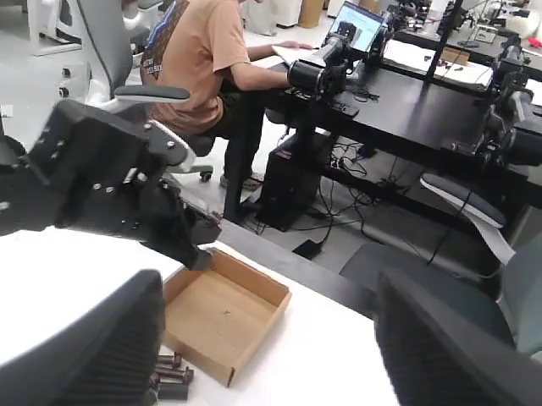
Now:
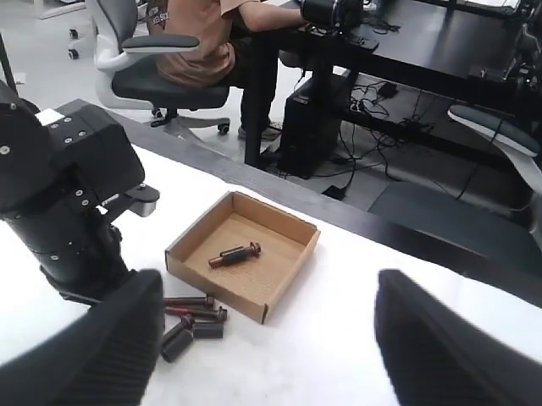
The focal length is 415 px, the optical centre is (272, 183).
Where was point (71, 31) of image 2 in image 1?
[64, 70]
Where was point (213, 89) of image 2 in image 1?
[199, 138]
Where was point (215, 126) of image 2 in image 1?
[197, 173]
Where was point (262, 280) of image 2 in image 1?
[232, 340]
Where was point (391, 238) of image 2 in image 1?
[360, 303]
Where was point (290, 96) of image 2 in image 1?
[274, 151]
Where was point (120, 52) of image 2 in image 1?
[112, 97]
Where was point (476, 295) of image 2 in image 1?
hidden
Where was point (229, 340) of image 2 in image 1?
[194, 402]
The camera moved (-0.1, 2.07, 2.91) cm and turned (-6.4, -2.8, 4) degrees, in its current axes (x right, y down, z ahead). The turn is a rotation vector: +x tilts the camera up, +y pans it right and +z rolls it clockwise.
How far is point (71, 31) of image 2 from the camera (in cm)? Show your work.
Match in image 1: (64, 70)
Lens distortion: small
Corrected for the turn = (64, 70) rotated by (6.4, 2.8, -4) degrees = (73, 36)
Shift in y = 36 - 31 = 5 px, too small to triangulate
Estimated depth ≈ 286.5 cm
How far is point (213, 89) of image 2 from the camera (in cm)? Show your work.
Match in image 1: (199, 138)
Lens distortion: small
Corrected for the turn = (199, 138) rotated by (6.4, 2.8, -4) degrees = (214, 95)
Shift in y = 95 - 89 = 6 px, too small to triangulate
Estimated depth ≈ 164.9 cm
